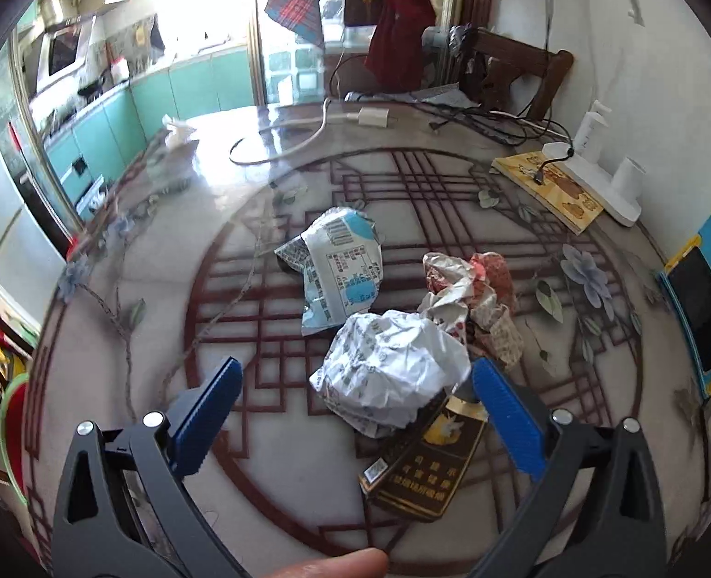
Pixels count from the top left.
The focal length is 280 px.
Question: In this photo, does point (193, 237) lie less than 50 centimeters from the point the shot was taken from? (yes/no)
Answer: Yes

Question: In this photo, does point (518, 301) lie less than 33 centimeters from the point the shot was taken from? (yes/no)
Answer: Yes

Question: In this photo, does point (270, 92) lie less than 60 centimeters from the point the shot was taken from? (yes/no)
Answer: No

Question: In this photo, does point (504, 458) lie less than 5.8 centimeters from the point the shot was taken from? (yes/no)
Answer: No

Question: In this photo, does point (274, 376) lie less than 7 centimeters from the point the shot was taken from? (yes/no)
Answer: No

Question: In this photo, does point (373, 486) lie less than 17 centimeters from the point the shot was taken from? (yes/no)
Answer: Yes

